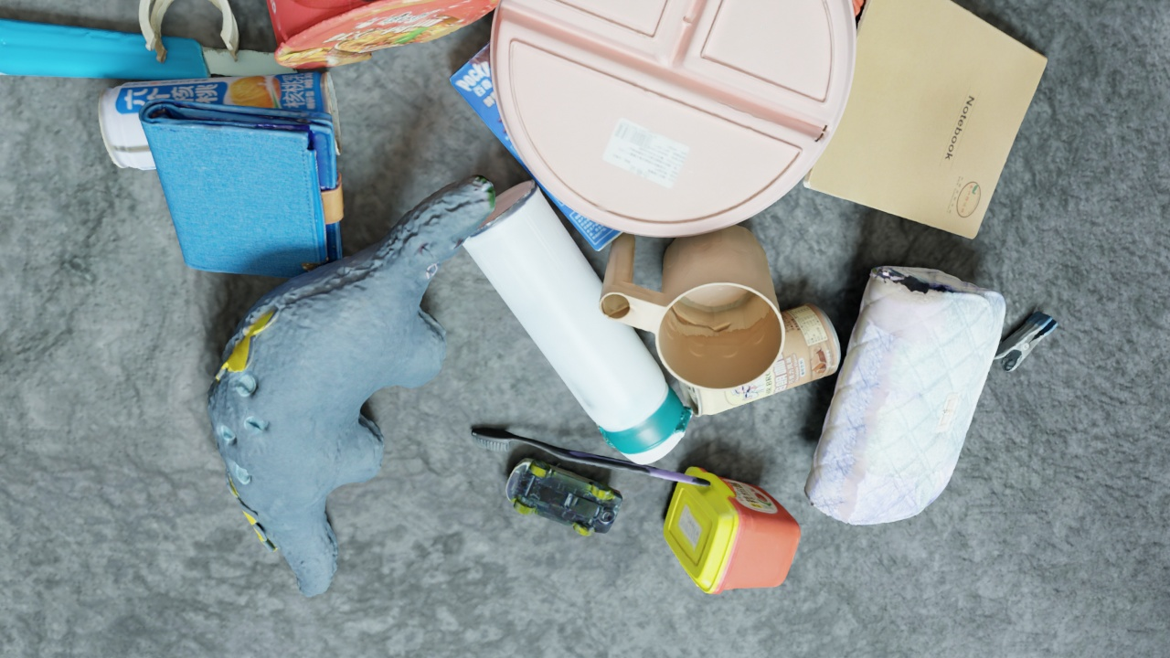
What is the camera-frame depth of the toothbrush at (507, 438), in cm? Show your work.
Opposite edges: (471, 434), (706, 480)
Actual size across the view ≈ 18.5 cm
Size in pixels = √((706 - 471)² + (480 - 434)²) = 239 px
Focal length ≈ 840 px
Depth = focal length · actual size / size in pixels = 840 · 18.5 / 239 = 65.0 cm
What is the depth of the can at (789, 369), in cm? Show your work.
Opposite edges: (681, 386), (836, 333)
Actual size across the view ≈ 12.6 cm
Size in pixels = √((836 - 681)² + (386 - 333)²) = 164 px
Depth = focal length · actual size / size in pixels = 840 · 12.6 / 164 = 64.5 cm
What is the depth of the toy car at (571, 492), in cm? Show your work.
Opposite edges: (508, 478), (615, 517)
Actual size across the view ≈ 9.0 cm
Size in pixels = √((615 - 508)² + (517 - 478)²) = 114 px
Depth = focal length · actual size / size in pixels = 840 · 9.0 / 114 = 66.3 cm
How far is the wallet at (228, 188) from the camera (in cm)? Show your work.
Opposite edges: (159, 180), (340, 181)
Actual size across the view ≈ 11.3 cm
Size in pixels = √((340 - 159)² + (181 - 180)²) = 181 px
Depth = focal length · actual size / size in pixels = 840 · 11.3 / 181 = 52.4 cm
